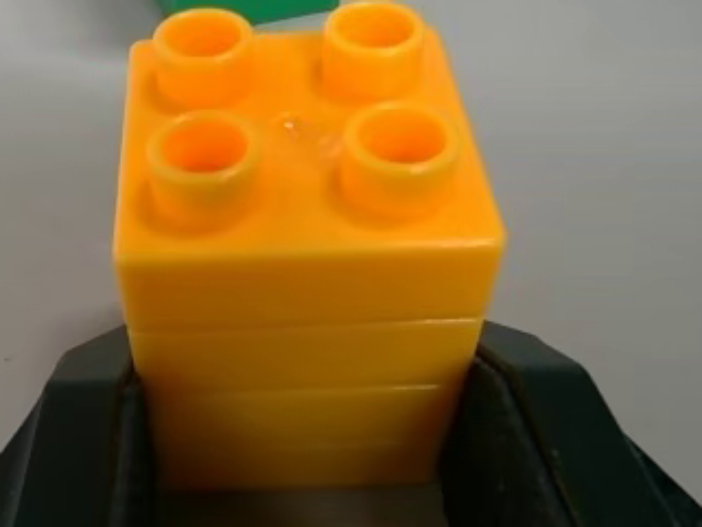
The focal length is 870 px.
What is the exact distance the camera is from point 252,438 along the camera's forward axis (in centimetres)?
9.2

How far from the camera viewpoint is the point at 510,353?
0.290 feet

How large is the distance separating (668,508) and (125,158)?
5.6 centimetres

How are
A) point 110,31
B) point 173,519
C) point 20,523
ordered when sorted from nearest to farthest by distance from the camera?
point 20,523 → point 173,519 → point 110,31

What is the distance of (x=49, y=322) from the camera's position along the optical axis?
10.0 centimetres

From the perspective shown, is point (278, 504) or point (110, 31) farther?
point (110, 31)

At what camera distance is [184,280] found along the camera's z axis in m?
0.074

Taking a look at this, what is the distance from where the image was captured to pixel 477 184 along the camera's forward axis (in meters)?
0.080

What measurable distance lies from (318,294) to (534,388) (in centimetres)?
2.2

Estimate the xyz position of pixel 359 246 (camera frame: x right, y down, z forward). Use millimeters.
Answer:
(1, -1, 73)

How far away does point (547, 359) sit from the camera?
8.6 centimetres

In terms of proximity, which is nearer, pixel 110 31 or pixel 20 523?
pixel 20 523

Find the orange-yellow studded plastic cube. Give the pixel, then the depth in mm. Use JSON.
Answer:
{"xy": [305, 241], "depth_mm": 73}

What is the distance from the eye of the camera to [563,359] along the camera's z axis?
0.086 metres

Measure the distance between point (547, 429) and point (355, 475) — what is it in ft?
0.069

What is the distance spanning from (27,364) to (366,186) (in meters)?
0.047

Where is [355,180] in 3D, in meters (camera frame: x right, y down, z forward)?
(0.000, -0.007, 0.075)

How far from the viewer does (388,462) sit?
0.086 meters
